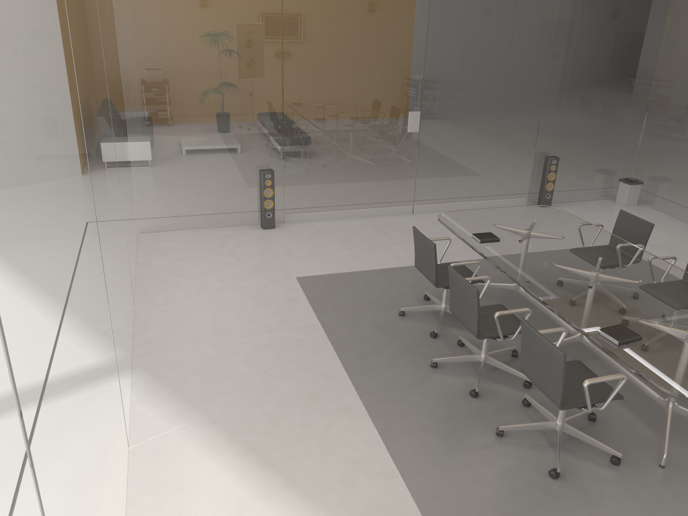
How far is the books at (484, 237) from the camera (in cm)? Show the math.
Endpoints: (473, 239), (498, 237)
Real span ≈ 21.0 cm
Span in the image = sqrt((498 - 473)^2 + (239 - 237)^2) = 25 px
Focal length ≈ 600 px
Distance = focal length * real span / span in the image = 600 * 21.0 / 25 = 504.0 cm
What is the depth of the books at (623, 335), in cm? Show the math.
Endpoints: (599, 329), (641, 339)
Real span ≈ 26.1 cm
Span in the image = sqrt((641 - 599)^2 + (339 - 329)^2) = 43 px
Distance = focal length * real span / span in the image = 600 * 26.1 / 43 = 364.2 cm
